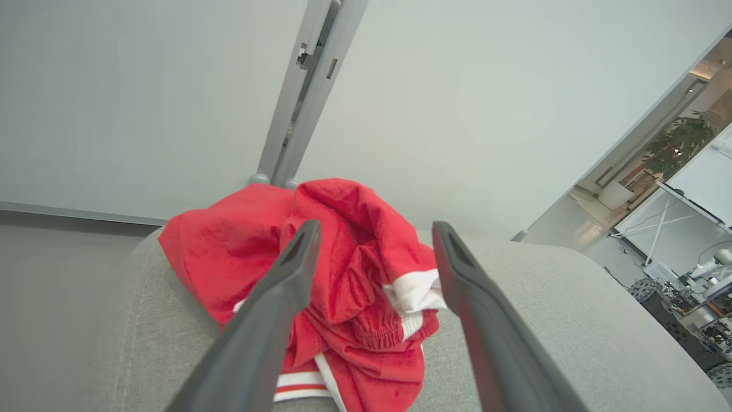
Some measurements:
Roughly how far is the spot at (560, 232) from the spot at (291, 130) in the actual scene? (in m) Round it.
2.55
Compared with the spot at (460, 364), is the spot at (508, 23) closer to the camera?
No
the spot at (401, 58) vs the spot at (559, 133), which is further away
spot at (559, 133)
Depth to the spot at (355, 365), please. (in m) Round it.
0.19
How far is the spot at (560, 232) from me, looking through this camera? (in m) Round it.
2.33
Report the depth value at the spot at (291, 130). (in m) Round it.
0.55
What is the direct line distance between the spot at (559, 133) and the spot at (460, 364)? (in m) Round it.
0.78
